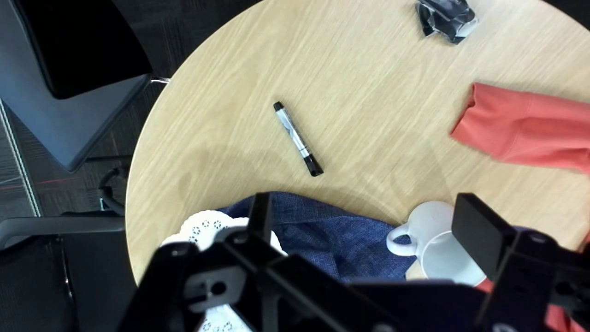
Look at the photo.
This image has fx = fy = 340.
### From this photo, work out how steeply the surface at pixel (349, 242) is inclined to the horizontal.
about 4 deg

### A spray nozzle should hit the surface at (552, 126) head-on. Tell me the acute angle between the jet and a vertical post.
about 39 deg

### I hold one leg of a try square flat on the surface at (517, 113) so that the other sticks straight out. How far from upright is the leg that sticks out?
about 6 deg

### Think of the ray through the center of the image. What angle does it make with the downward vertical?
about 16 deg

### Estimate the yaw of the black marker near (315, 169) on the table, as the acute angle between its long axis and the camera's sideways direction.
about 58 deg

